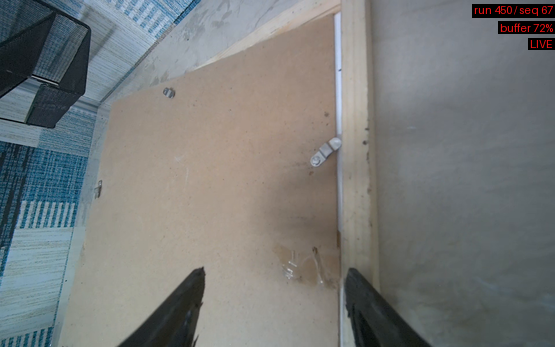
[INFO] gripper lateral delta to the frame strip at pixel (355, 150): right 52 mm
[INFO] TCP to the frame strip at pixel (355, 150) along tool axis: 50 mm
